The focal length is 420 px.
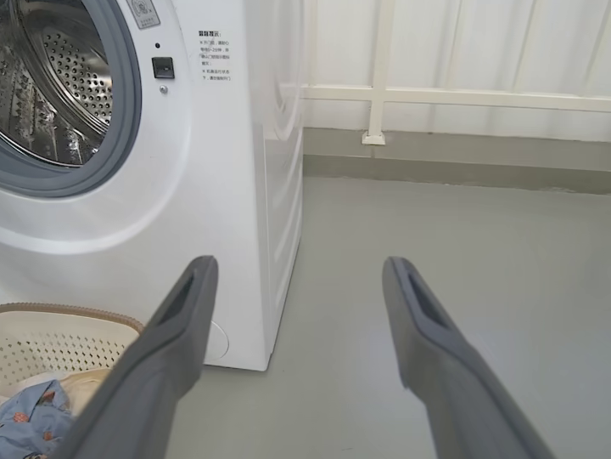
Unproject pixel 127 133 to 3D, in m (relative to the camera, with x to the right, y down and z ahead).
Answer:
(-0.199, -0.107, 0.456)

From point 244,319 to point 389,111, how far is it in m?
1.002

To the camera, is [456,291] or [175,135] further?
[456,291]

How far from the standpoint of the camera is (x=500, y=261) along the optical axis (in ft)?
2.984

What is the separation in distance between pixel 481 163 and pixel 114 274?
0.997 m

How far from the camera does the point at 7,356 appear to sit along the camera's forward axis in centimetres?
59.4

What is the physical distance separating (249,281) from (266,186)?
0.122 m

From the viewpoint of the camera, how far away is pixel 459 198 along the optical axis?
1149 mm

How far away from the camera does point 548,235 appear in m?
1.000

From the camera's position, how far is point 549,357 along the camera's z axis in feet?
2.265

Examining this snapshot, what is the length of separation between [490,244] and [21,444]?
0.899 meters

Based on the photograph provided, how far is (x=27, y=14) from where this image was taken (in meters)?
0.591

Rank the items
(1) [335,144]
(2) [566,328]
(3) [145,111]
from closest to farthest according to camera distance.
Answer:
1. (3) [145,111]
2. (2) [566,328]
3. (1) [335,144]

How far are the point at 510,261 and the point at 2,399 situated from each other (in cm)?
92.1

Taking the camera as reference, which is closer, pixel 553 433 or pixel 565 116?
pixel 553 433

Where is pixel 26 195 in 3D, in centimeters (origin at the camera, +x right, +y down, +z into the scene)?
(-36.6, -4.3, 53.1)

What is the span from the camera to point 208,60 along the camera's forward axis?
1.272 ft

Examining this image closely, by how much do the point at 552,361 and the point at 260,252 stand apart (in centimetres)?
50.0

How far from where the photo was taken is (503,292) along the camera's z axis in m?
0.822

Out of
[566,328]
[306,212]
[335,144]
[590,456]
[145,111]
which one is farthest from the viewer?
[335,144]

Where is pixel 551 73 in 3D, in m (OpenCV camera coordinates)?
(0.675, -0.429, 1.159)

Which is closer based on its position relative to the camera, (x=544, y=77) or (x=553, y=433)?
(x=553, y=433)

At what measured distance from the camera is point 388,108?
53.43 inches
